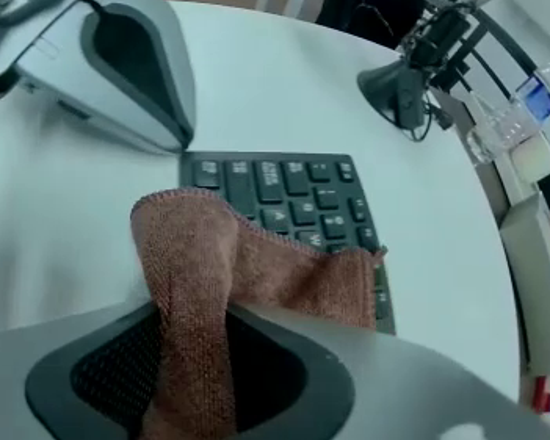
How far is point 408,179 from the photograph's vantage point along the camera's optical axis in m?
0.243

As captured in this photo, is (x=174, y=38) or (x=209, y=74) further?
(x=209, y=74)

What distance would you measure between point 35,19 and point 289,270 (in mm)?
183

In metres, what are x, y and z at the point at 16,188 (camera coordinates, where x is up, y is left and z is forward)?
(0.015, 0.162, 0.091)

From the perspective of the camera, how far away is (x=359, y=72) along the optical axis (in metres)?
0.290

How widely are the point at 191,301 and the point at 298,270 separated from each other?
7.1cm

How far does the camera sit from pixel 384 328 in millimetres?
148

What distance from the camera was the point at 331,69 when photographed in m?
0.267

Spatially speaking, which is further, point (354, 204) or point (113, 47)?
point (354, 204)

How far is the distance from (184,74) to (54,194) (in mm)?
114

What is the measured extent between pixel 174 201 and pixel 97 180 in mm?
67

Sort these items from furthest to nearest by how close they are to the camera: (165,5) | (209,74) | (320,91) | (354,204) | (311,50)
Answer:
1. (311,50)
2. (320,91)
3. (209,74)
4. (354,204)
5. (165,5)

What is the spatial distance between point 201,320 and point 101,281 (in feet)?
0.218

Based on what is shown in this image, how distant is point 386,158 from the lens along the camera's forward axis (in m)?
0.239

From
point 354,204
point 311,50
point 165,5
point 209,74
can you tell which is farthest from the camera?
point 311,50

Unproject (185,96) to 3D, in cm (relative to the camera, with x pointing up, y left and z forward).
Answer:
(7.3, 4.9, 12.0)

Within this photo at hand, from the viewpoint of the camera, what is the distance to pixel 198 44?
0.197 metres

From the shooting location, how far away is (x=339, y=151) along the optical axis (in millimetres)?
214

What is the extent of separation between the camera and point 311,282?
147mm

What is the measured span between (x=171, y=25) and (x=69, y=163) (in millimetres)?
113

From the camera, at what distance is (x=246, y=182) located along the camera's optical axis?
0.142 m

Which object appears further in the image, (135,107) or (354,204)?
(354,204)

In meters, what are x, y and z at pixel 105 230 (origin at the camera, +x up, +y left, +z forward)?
(-0.009, 0.096, 0.114)
